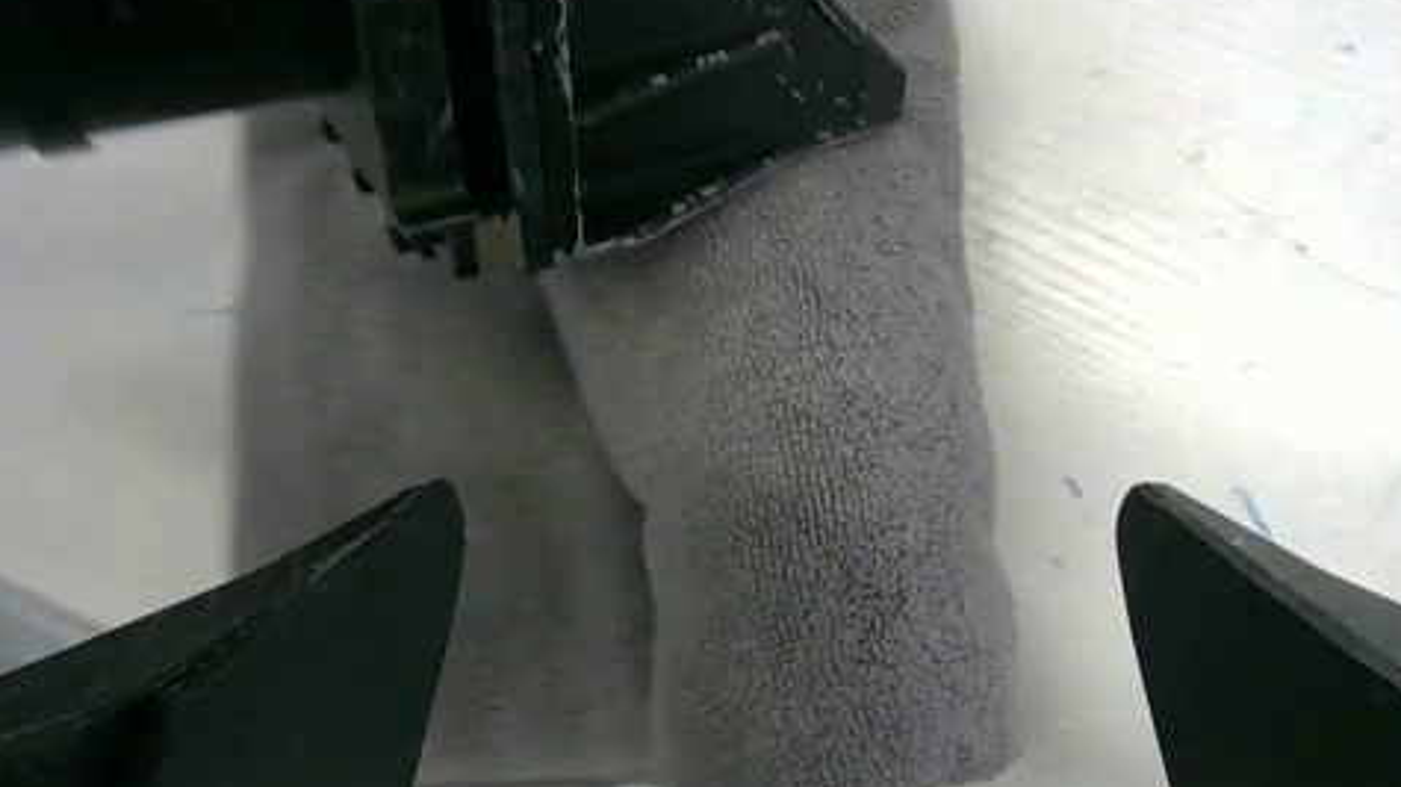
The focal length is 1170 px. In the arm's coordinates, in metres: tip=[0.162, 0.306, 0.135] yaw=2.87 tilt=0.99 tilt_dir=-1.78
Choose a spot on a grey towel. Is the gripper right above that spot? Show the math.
Grey towel: pixel (753, 620)
Going straight down, the gripper lands at: (819, 512)
Error right in the picture ≈ -0.011 m
Error up in the picture ≈ -0.018 m
Picture right, in the arm's axes = (cos(yaw), sin(yaw)) = (cos(2.87), sin(2.87)) = (-0.963, 0.268)
Picture up, in the arm's axes = (-sin(yaw), cos(yaw)) = (-0.268, -0.963)
Move = error right × picture right + error up × picture up = -0.011 × (-0.963, 0.268) + (-0.018) × (-0.268, -0.963) = (0.015, 0.014) m
Goal = tip + move = (0.162, 0.306) + (0.015, 0.014) = (0.177, 0.320) m
Length of the move = √(0.015² + 0.014²) = 0.021 m
Lined up (within 0.02 m)? 0.021 ≥ 0.02, so no
